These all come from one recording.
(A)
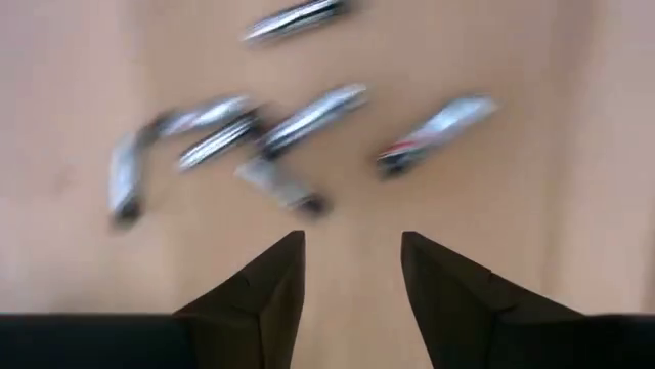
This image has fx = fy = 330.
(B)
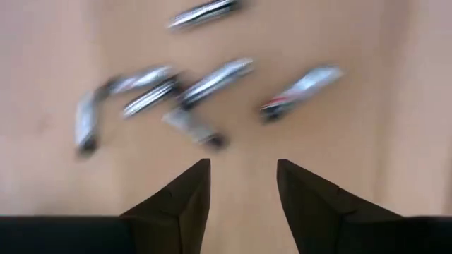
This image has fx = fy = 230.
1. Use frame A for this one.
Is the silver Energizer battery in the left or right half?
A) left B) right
B
